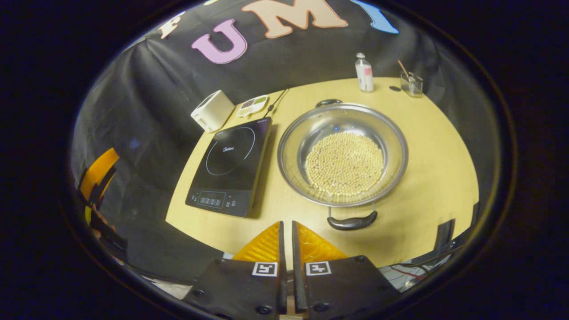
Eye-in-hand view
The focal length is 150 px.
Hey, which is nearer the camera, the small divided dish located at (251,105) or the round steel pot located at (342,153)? round steel pot
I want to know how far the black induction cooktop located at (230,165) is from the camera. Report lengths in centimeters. 36.4
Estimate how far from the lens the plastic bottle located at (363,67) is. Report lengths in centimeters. 32.5
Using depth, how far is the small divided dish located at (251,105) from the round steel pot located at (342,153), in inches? 21.7
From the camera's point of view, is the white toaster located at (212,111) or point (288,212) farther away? white toaster located at (212,111)
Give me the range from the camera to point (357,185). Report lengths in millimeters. 259
